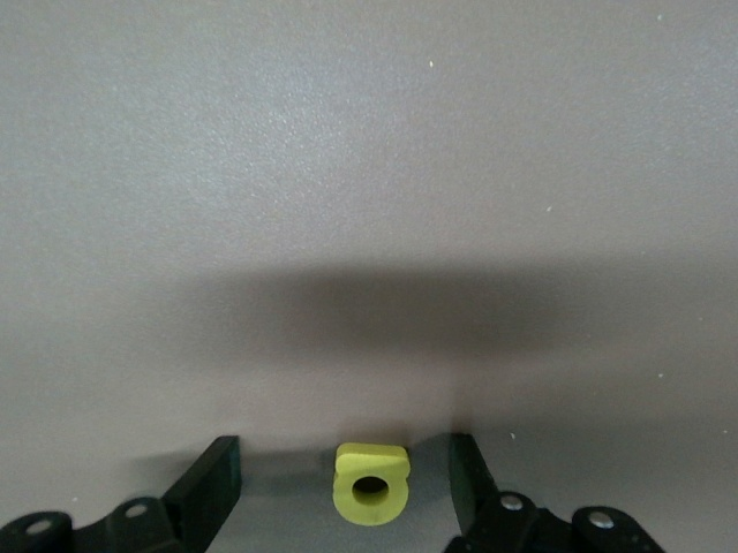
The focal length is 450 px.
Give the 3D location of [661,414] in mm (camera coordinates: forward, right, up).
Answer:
(152, 99, -46)

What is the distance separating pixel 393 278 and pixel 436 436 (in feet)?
0.183

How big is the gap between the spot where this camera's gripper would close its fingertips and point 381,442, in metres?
0.021

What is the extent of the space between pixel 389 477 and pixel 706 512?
11.5 centimetres

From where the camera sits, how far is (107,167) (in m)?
0.135

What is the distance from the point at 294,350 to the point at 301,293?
1.9cm

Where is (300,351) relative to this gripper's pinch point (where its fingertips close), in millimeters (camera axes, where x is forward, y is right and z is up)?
(-20, -13, 39)

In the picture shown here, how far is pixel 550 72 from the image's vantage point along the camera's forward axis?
0.136m

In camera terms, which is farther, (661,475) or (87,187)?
(661,475)

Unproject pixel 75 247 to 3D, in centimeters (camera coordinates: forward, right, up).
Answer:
(13.7, -9.2, 1.1)

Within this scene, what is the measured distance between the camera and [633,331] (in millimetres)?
148

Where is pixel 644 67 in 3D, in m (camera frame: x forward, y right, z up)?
(0.136, 0.084, 0.066)

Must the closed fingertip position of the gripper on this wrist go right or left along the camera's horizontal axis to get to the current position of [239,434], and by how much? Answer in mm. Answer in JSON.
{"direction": "left", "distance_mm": 34}

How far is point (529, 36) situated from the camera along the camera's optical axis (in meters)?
0.134

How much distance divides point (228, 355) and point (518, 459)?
104 millimetres

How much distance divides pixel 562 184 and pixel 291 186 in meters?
0.085

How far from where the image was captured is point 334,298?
5.61 inches

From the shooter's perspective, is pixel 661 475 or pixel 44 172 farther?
pixel 661 475

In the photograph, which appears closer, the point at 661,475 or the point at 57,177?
the point at 57,177

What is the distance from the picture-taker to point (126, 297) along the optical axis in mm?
140

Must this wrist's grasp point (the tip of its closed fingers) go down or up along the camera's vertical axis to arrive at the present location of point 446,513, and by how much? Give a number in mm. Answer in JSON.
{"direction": "down", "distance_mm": 18}

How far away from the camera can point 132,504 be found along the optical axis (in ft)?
0.360

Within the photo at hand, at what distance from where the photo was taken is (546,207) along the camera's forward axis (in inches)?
5.56

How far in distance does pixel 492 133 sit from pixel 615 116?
3.9 centimetres

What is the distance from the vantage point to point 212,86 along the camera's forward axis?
0.133m
